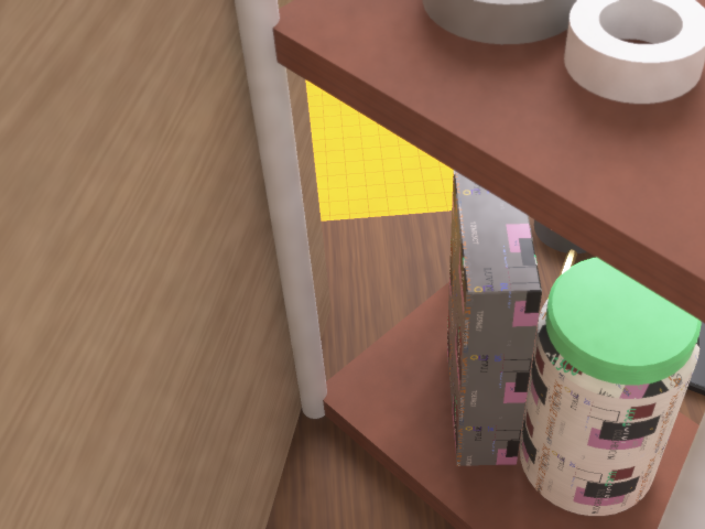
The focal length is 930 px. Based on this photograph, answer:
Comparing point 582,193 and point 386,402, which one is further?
point 386,402

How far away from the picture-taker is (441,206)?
1.648 m

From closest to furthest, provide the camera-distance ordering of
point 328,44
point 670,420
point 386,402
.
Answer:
point 328,44
point 670,420
point 386,402

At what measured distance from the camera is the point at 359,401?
612mm

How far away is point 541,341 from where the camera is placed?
47.9 cm

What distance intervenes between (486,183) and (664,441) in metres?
0.232

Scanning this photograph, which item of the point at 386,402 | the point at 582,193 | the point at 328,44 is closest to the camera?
the point at 582,193

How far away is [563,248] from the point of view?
28.05 inches

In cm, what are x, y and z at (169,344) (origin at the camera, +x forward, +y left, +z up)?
(37.7, 7.4, -3.2)

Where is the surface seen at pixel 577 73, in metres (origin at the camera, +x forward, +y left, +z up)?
(0.365, -0.088, 0.075)

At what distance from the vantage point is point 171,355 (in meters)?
0.381

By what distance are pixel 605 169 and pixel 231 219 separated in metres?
0.180

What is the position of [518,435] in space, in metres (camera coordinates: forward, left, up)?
(0.550, -0.098, -0.101)

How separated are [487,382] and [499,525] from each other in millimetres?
97

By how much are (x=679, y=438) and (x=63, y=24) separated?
1.511 feet

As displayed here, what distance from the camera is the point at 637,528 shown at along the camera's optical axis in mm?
542

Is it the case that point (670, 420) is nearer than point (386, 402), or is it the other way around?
point (670, 420)

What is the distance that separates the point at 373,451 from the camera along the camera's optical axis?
59.7cm

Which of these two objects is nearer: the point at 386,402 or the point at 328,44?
the point at 328,44

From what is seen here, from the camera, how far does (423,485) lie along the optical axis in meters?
0.569

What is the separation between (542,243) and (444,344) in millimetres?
139

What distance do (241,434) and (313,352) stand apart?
92 millimetres

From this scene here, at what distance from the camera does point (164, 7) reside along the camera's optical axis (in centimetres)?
33.3
